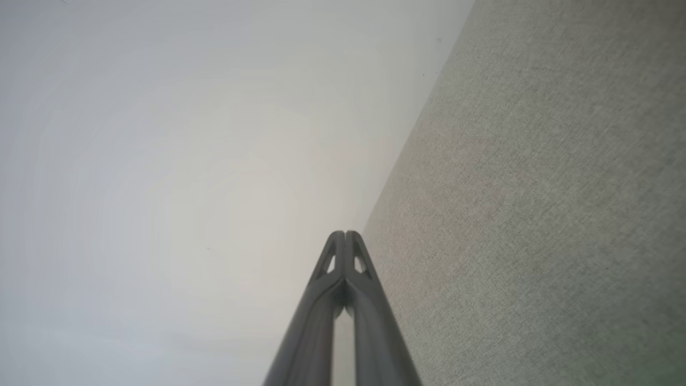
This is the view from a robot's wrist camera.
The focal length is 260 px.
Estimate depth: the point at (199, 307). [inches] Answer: Estimated at 31.4 inches.
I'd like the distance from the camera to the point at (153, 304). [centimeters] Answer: 77.3 centimeters from the camera.
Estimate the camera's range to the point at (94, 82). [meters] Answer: 0.483 meters from the camera.
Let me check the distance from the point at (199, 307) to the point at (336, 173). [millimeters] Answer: About 598 millimeters, straight-line.
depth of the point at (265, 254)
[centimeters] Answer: That's 72.9 centimeters.
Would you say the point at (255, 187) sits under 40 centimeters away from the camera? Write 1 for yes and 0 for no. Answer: 0
